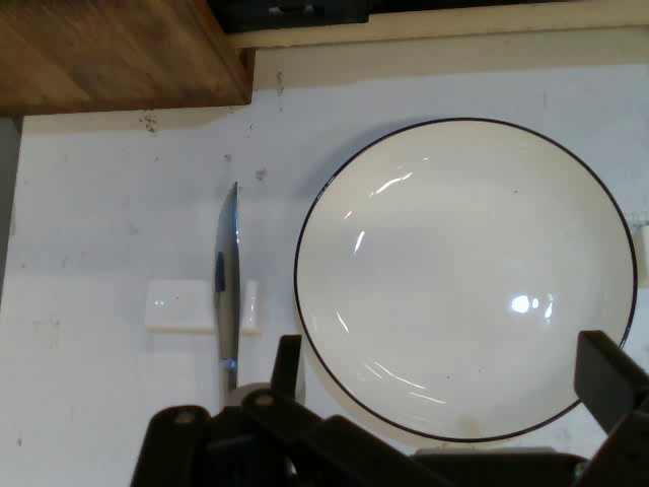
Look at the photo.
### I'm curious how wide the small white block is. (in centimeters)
4.3

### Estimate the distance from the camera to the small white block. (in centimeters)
37.8

